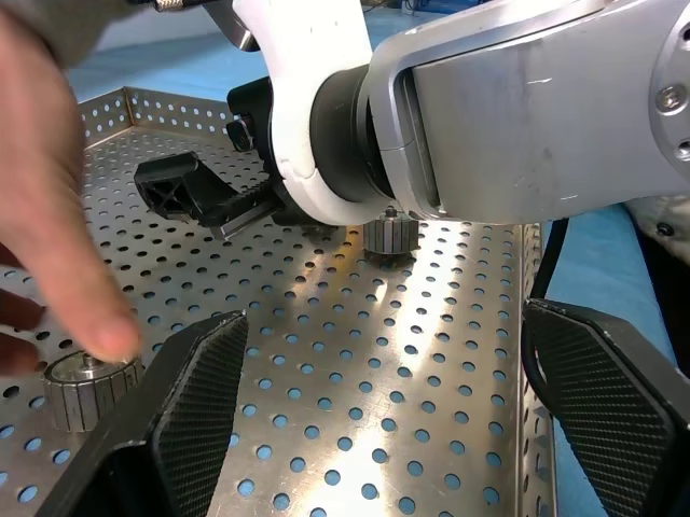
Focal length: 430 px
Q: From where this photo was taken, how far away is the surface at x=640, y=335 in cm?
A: 7.7 cm.
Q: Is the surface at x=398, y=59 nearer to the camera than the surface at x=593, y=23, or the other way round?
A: The surface at x=593, y=23.
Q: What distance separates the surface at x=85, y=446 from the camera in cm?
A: 6.1 cm.
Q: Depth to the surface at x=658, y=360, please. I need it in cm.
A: 6.9 cm.
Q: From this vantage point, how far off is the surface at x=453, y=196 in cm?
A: 11.7 cm.
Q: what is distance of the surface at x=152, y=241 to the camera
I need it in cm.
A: 29.6 cm.
